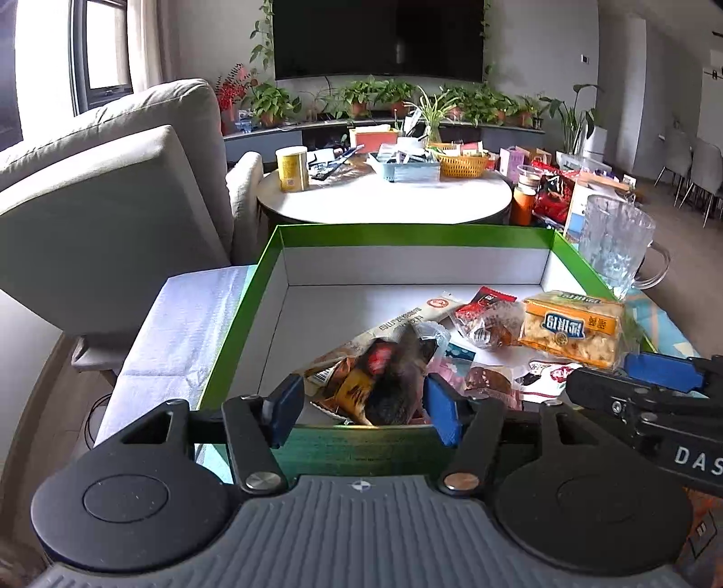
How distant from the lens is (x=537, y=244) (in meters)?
0.307

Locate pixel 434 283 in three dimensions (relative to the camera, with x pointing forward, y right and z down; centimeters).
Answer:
(33.7, 7.3, -2.0)

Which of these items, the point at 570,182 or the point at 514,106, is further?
the point at 514,106

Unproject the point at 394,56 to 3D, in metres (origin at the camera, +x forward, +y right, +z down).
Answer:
(1.987, 0.240, -1.798)

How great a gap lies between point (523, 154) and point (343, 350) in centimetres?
262.0

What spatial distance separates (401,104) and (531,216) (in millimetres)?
1713

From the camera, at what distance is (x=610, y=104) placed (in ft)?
8.363

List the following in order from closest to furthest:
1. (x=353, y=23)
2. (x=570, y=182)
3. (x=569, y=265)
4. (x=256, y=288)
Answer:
(x=256, y=288) < (x=569, y=265) < (x=570, y=182) < (x=353, y=23)

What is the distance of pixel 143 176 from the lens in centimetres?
35.5

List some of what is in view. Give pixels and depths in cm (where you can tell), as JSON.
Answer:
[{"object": "green box", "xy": [267, 267], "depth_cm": 26.6}, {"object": "dark snack packet", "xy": [398, 376]}]

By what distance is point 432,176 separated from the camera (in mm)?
879

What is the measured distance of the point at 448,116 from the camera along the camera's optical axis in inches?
88.59

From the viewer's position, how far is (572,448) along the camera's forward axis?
0.063 m

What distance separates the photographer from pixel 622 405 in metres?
0.100

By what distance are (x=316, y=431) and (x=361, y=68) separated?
2.562 m

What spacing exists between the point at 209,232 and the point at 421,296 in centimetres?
42.4

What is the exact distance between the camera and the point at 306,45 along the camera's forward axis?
182.9cm

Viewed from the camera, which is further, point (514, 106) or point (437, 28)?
point (514, 106)
